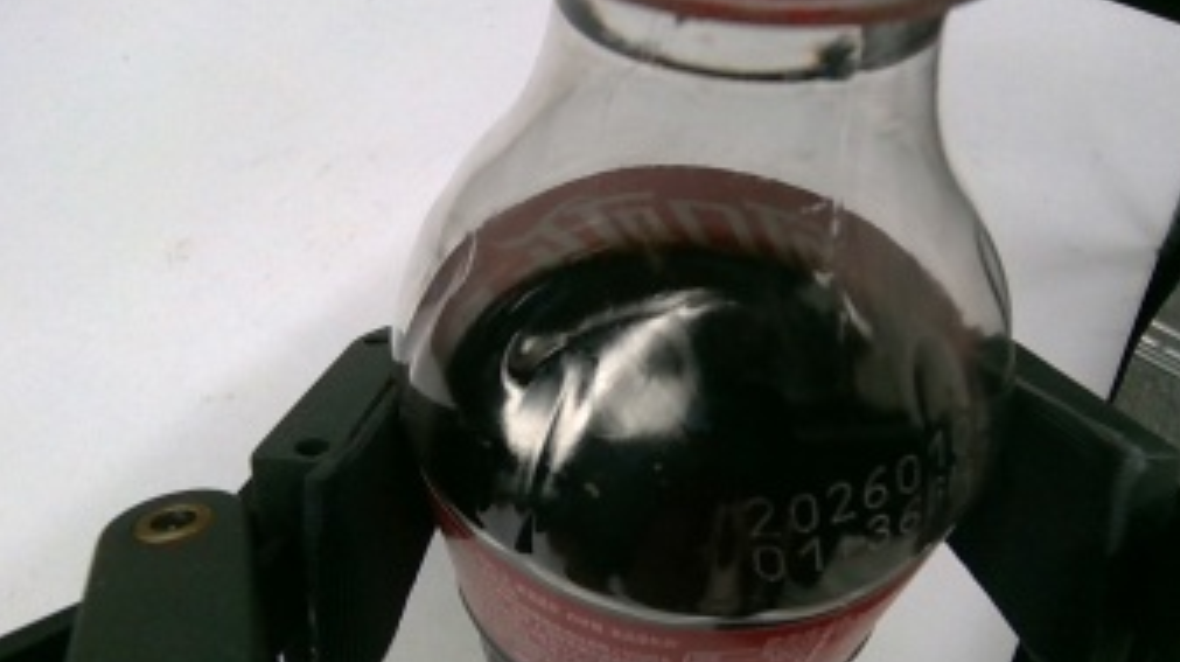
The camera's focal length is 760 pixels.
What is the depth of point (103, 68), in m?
0.309
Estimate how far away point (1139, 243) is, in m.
0.288
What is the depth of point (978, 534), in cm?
9.4
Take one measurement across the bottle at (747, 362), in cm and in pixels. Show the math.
Physical size ~ 6.4 cm
Edges: (400, 357), (1009, 367)
Size in pixels = sqrt((1009 - 400)**2 + (367 - 357)**2) = 609 px
